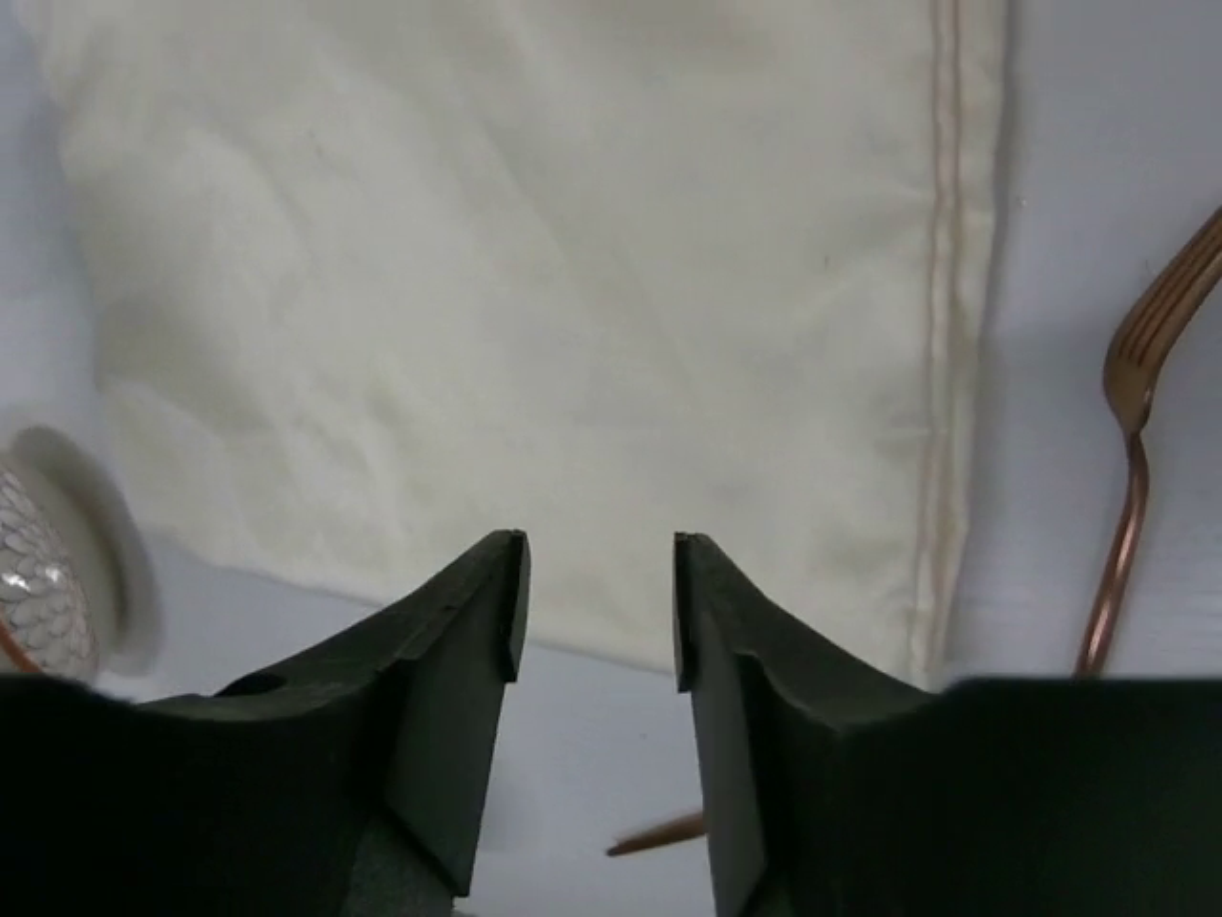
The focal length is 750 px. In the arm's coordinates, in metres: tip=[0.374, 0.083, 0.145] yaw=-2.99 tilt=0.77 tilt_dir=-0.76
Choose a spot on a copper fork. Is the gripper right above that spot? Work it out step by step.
Copper fork: pixel (1165, 310)
Where the gripper would land: (803, 419)
Error right in the image ≈ 0.096 m
Error up in the image ≈ 0.042 m
Image right, in the arm's axes = (cos(yaw), sin(yaw)) = (cos(-2.99), sin(-2.99)) = (-0.989, -0.151)
Image up, in the arm's axes = (-sin(yaw), cos(yaw)) = (0.151, -0.989)
Move = error right × image right + error up × image up = 0.096 × (-0.989, -0.151) + 0.042 × (0.151, -0.989) = (-0.089, -0.056) m
Target = tip + move = (0.374, 0.083) + (-0.089, -0.056) = (0.285, 0.027) m
Length of the move = √((-0.089)² + (-0.056)²) = 0.105 m
Lined up (within 0.02 m)? 0.105 ≥ 0.02, so no
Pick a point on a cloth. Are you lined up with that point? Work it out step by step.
Cloth: pixel (604, 277)
Where the gripper would land: (803, 419)
Error right in the image ≈ -0.076 m
Error up in the image ≈ 0.045 m
Image right, in the arm's axes = (cos(yaw), sin(yaw)) = (cos(-2.99), sin(-2.99)) = (-0.989, -0.151)
Image up, in the arm's axes = (-sin(yaw), cos(yaw)) = (0.151, -0.989)
Move = error right × image right + error up × image up = -0.076 × (-0.989, -0.151) + 0.045 × (0.151, -0.989) = (0.082, -0.033) m
Target = tip + move = (0.374, 0.083) + (0.082, -0.033) = (0.456, 0.050) m
Length of the move = √(0.082² + (-0.033)²) = 0.088 m
Lined up (within 0.02 m)? 0.088 ≥ 0.02, so no
